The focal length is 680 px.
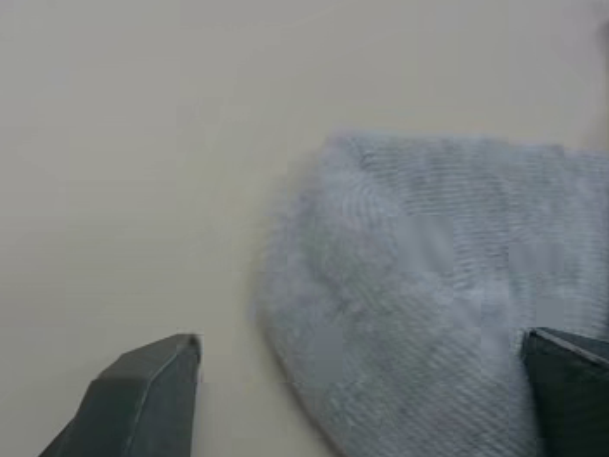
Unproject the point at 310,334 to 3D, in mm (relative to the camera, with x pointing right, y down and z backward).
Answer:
(1, 16, -100)

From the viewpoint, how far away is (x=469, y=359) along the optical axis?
0.294 feet

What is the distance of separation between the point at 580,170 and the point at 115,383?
0.087 m

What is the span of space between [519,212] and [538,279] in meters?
0.013

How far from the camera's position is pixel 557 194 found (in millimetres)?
116

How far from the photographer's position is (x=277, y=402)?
103 millimetres

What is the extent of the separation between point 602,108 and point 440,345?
0.079 m

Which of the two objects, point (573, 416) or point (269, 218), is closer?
point (573, 416)

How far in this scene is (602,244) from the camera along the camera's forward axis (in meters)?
0.111

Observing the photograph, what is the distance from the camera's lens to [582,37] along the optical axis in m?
0.154

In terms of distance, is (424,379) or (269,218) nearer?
(424,379)

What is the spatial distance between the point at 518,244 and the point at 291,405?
44 millimetres

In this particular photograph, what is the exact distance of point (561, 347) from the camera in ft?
0.274

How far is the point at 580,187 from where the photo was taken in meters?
0.118

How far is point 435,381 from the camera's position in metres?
0.090

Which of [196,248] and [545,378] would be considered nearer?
[545,378]

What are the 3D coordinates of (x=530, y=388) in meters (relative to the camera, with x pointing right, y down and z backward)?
(0.030, 0.022, -0.090)

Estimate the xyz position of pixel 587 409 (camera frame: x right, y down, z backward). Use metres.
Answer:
(0.032, 0.021, -0.076)

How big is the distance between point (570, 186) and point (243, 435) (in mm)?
69

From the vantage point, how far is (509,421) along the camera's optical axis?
8.7 centimetres

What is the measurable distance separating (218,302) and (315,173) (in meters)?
0.028
